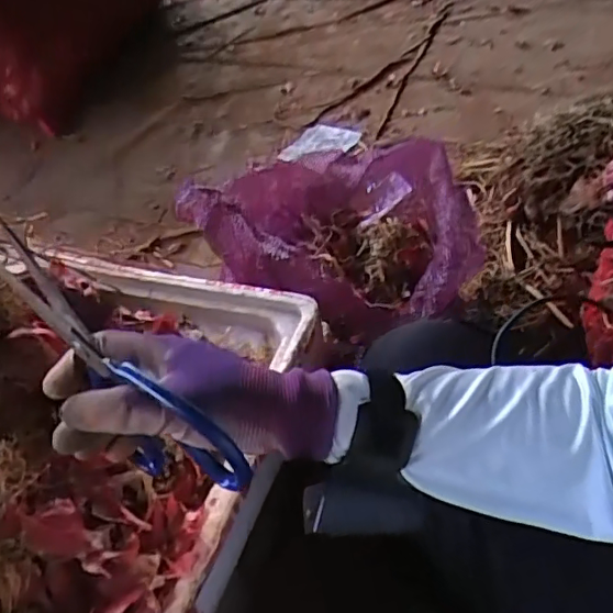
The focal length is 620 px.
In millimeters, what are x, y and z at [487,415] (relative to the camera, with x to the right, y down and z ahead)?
(109, 66, 370)

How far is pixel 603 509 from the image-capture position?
362mm

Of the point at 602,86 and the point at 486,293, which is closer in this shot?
the point at 486,293

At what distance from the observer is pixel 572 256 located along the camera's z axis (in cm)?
91.2

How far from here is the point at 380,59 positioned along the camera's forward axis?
73.37 inches

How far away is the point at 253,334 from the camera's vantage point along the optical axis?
1.903 feet

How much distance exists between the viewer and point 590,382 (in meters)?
0.387

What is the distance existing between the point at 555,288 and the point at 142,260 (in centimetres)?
75.3

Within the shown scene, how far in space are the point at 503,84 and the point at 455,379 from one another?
4.943ft

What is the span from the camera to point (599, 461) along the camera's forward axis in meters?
0.362

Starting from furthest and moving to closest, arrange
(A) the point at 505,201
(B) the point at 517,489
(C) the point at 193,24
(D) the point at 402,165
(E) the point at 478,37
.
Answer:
1. (C) the point at 193,24
2. (E) the point at 478,37
3. (A) the point at 505,201
4. (D) the point at 402,165
5. (B) the point at 517,489

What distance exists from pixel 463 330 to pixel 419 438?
0.528ft

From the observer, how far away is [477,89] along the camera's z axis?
1658mm

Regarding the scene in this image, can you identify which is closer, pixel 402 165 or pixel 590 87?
pixel 402 165

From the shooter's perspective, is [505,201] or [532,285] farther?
[505,201]

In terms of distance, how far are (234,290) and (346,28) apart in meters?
1.735

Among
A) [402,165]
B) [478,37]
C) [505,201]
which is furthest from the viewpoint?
[478,37]

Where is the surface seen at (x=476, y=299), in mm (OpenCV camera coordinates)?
(254, -11, 921)

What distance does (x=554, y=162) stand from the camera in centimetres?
91.3

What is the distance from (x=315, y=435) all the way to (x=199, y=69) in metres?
1.756

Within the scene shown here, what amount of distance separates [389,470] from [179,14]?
228.7cm

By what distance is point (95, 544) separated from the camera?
0.401m

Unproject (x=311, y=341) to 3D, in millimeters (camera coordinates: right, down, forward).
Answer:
(4, 31, 546)
